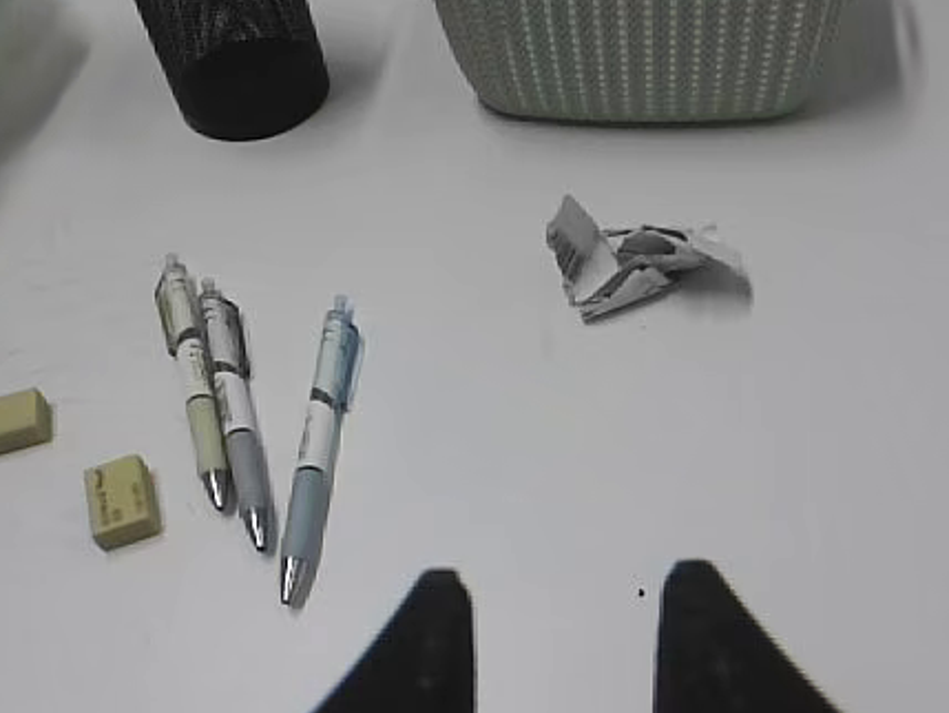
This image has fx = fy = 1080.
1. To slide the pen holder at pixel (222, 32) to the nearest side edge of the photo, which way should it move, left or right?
left
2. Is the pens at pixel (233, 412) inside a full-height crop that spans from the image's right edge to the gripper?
no
